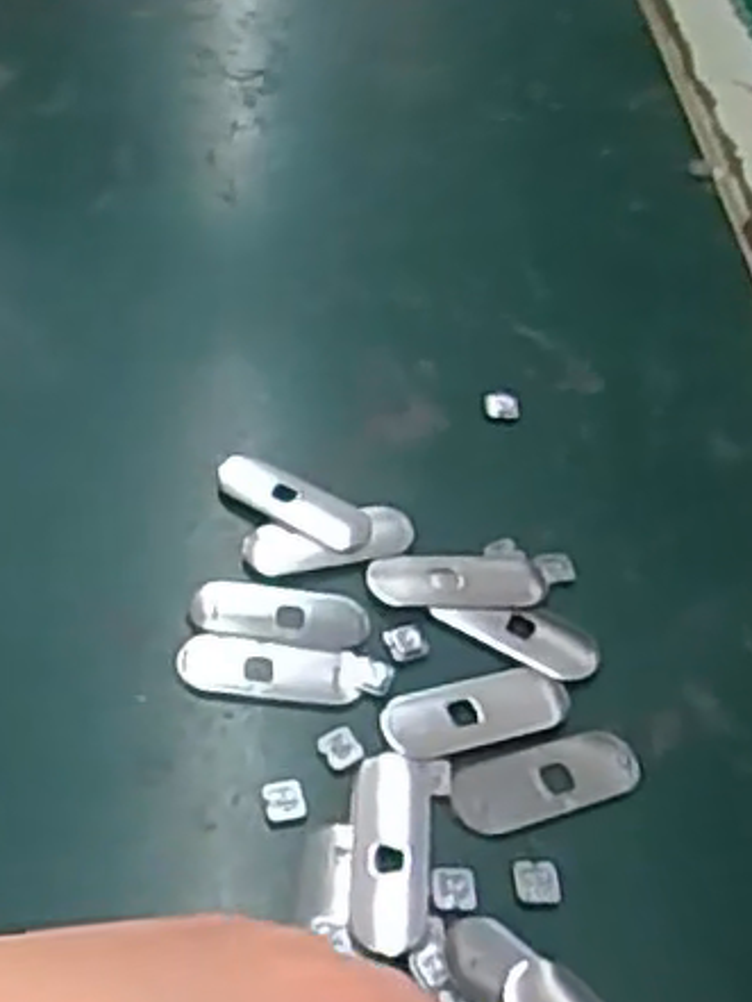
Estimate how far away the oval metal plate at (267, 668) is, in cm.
35.7
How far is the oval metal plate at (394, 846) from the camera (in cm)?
32.0
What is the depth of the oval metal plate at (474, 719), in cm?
34.8
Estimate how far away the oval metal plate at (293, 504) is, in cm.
40.1
